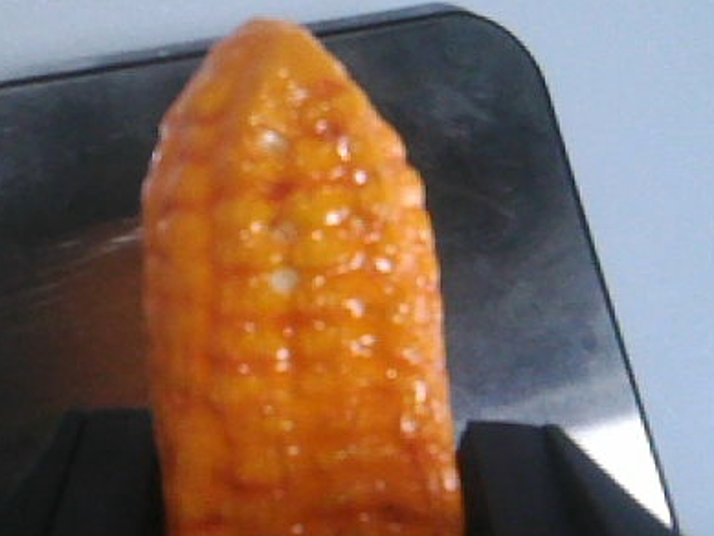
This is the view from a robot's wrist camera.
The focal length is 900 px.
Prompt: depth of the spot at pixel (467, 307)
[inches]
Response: Approximately 7.4 inches.

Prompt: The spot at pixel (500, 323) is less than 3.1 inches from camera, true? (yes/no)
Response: no

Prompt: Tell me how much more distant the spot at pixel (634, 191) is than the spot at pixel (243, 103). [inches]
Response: 6.4 inches.

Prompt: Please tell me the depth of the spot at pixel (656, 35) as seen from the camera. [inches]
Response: Looks like 10.7 inches.

